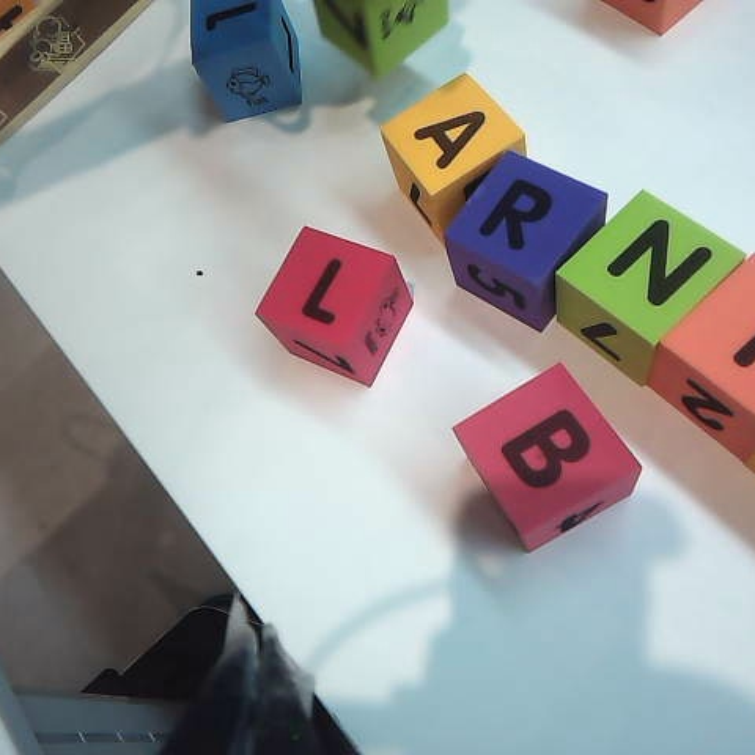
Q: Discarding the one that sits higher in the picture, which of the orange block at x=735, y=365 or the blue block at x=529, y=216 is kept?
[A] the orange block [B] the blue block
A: A
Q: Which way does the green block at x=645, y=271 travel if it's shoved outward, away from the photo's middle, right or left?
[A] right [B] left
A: A
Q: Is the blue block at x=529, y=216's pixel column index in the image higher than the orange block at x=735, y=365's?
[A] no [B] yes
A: A
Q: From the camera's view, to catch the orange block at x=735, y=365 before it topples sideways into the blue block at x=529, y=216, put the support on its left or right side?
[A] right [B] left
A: B
